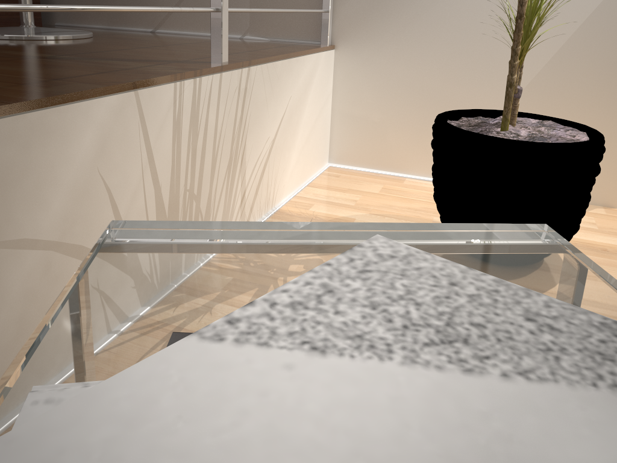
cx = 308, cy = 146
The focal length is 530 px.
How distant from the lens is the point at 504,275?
0.39m

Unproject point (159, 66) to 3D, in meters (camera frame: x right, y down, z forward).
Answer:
(-0.31, -0.17, 1.09)

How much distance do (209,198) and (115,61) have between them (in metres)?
0.36

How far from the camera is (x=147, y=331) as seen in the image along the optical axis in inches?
12.2

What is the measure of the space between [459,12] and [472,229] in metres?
1.39

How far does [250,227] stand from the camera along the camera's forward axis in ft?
1.50

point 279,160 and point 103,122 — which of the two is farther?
point 279,160

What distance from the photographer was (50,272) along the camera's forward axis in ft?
2.51

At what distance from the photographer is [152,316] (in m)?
0.32

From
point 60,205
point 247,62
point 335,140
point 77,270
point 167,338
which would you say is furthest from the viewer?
point 335,140

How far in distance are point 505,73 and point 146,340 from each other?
1630 millimetres

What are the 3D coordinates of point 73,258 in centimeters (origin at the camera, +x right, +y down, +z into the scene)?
(-36, 17, 81)

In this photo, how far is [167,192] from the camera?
3.35 feet

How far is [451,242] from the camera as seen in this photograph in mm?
446

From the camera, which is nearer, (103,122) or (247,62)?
(103,122)

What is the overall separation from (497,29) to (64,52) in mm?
1275

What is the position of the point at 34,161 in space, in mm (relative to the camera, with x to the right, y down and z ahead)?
(-370, 19, 713)

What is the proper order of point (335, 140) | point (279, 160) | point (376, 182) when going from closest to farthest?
point (279, 160) < point (376, 182) < point (335, 140)

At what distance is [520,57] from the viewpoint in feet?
4.05

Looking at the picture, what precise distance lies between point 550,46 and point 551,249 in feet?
4.55

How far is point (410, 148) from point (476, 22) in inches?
18.9

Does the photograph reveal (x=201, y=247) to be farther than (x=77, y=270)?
Yes

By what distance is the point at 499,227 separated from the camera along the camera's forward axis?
1.58 feet
